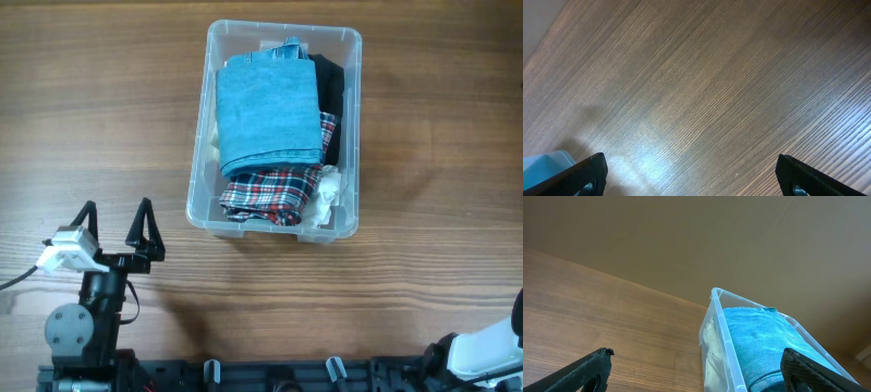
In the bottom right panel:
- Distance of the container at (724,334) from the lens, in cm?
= 28.8
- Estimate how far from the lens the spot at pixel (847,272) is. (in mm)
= 634
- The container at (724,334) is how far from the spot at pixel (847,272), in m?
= 0.627
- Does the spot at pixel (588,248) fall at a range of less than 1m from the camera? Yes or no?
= yes
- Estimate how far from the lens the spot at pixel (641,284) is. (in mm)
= 597
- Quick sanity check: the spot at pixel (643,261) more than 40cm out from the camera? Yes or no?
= yes
